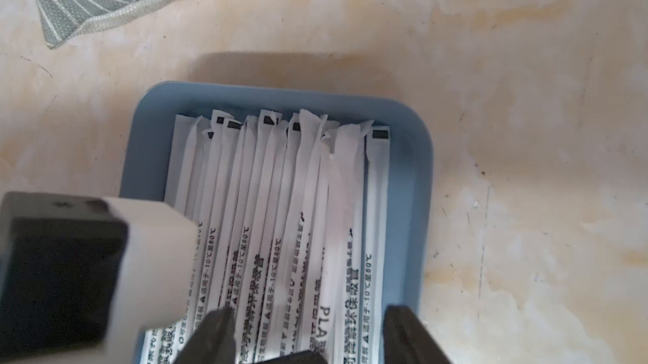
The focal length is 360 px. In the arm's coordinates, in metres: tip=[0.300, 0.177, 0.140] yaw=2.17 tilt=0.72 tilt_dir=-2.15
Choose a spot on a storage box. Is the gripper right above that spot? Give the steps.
Storage box: at (412, 207)
Going straight down, the gripper lands at: (371, 268)
Offset right in the image: about 0.025 m
Offset up in the image: about 0.034 m
Image right, in the arm's axes = (cos(yaw), sin(yaw)) = (cos(2.17), sin(2.17)) = (-0.564, 0.826)
Image up, in the arm's axes = (-sin(yaw), cos(yaw)) = (-0.826, -0.564)
Move = offset right * image right + offset up * image up = 0.025 * (-0.564, 0.826) + 0.034 * (-0.826, -0.564) = (-0.042, 0.001) m
Goal = tip + move = (0.300, 0.177) + (-0.042, 0.001) = (0.258, 0.178) m
Length of the move = sqrt((-0.042)^2 + 0.001^2) = 0.042 m
Lined up (within 0.02 m)? 0.042 >= 0.02, so no
